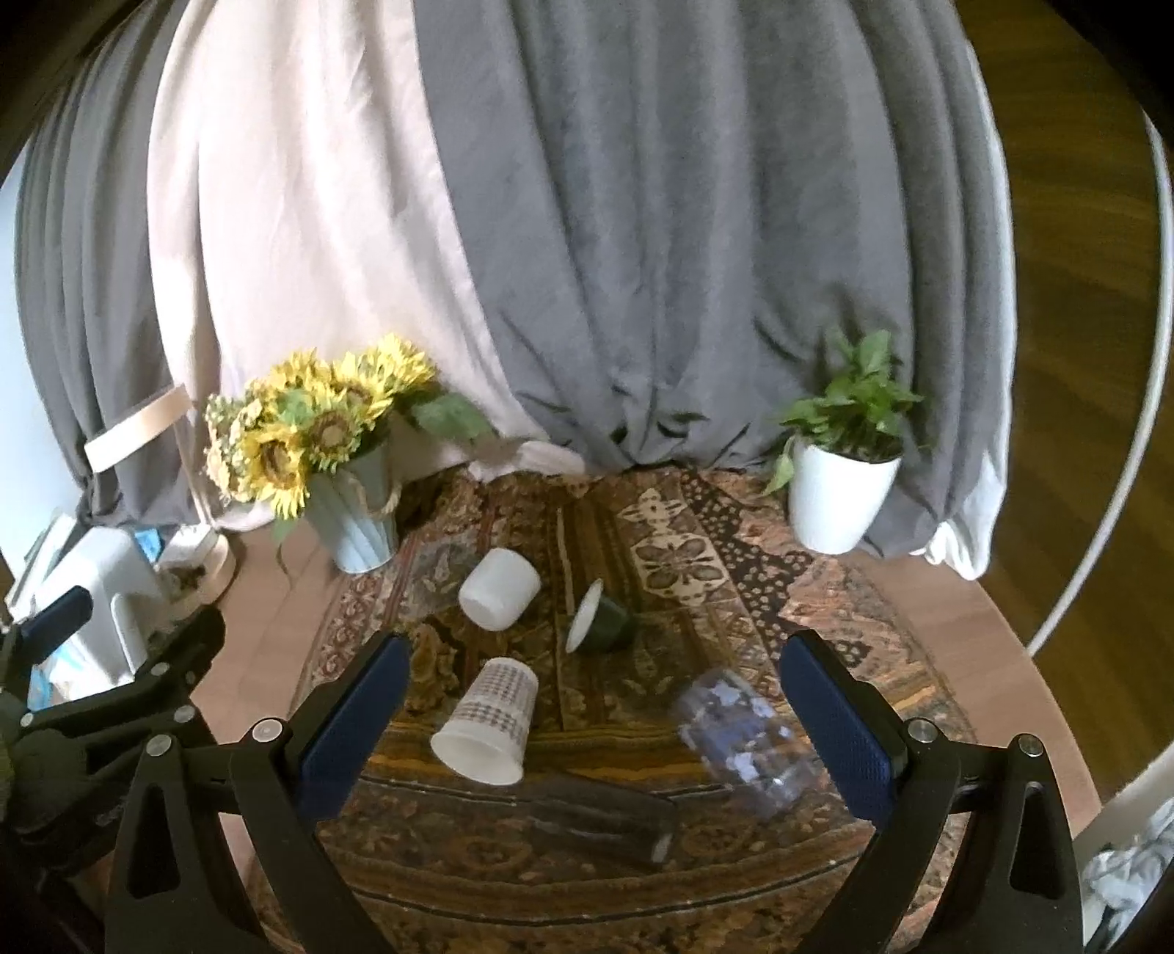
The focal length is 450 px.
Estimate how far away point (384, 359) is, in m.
0.44
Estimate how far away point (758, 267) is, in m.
0.49
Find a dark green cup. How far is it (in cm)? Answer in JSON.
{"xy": [601, 618], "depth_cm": 38.7}
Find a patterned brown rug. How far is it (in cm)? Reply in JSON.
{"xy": [704, 558], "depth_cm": 53.3}
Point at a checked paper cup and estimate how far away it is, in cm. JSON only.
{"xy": [489, 723], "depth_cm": 29.3}
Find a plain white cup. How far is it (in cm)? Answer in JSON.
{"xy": [500, 588], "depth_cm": 42.6}
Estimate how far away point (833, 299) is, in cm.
44.3
